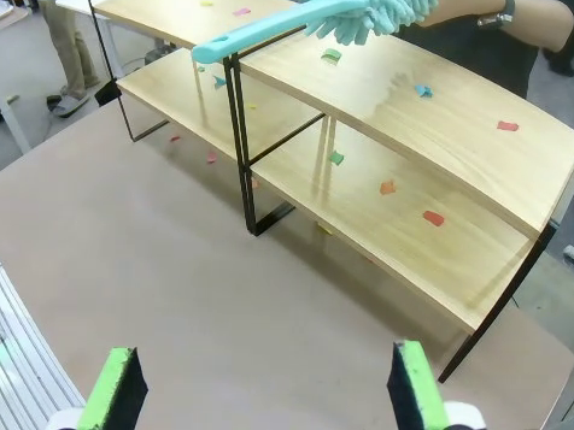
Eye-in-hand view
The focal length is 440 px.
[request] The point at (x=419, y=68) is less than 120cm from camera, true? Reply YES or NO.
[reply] YES
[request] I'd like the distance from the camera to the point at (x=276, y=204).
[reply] 81.4cm
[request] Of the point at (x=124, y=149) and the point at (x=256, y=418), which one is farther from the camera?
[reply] The point at (x=124, y=149)
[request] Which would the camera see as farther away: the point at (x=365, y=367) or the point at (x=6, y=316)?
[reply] The point at (x=6, y=316)
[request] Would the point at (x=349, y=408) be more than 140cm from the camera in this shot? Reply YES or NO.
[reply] NO
